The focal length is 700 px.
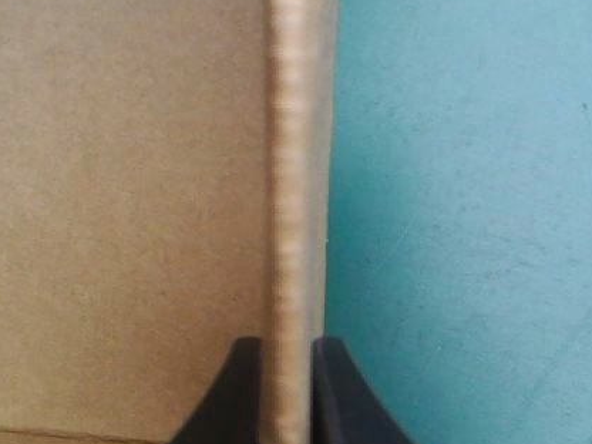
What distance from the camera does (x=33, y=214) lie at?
0.600 feet

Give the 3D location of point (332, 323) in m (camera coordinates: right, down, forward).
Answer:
(0.016, 0.046, 0.321)

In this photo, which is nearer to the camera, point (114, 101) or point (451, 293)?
point (114, 101)

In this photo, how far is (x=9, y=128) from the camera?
0.178 metres

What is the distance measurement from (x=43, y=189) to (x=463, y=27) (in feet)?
0.742

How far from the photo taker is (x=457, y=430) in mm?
304

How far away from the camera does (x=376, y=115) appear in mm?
335

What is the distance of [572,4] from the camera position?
0.325m

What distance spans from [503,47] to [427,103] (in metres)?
0.043

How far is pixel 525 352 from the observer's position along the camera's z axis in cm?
30.4

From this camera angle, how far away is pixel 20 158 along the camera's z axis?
179 millimetres

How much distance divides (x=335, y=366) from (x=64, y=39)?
0.371ft

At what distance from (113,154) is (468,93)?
0.658 ft

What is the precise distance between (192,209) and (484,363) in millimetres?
178

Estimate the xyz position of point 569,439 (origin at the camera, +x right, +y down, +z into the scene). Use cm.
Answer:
(11.2, 8.9, 29.6)

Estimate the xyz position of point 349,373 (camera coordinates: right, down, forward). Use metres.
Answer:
(0.008, 0.023, 0.105)

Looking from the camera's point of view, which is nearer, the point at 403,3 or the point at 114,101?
the point at 114,101

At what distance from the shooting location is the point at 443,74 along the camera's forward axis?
0.332 metres

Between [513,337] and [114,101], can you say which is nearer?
[114,101]

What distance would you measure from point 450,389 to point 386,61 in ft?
0.506

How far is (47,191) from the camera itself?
0.181 metres
